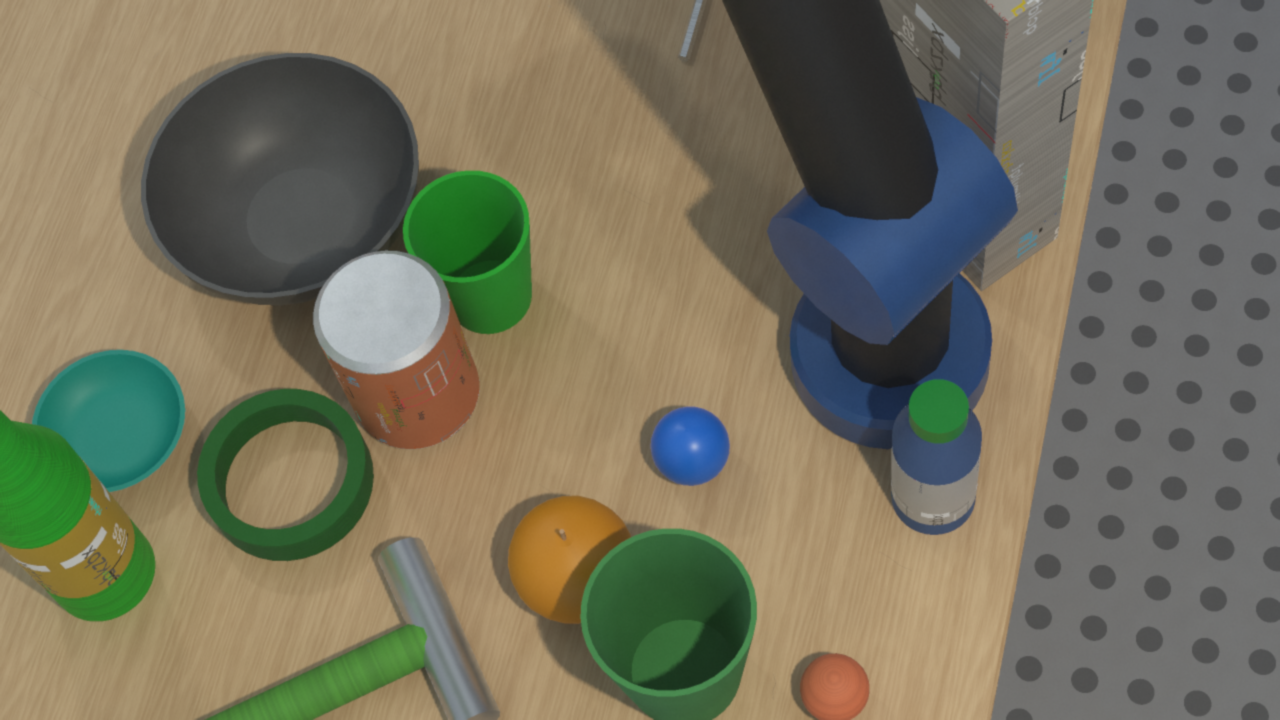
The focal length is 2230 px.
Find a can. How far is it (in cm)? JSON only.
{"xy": [397, 349], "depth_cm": 118.1}
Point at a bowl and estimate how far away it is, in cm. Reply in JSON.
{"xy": [116, 414], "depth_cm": 130.0}
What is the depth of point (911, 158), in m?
1.062
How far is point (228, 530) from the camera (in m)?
1.239
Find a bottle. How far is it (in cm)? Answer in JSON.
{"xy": [935, 459], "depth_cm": 114.1}
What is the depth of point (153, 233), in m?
1.290
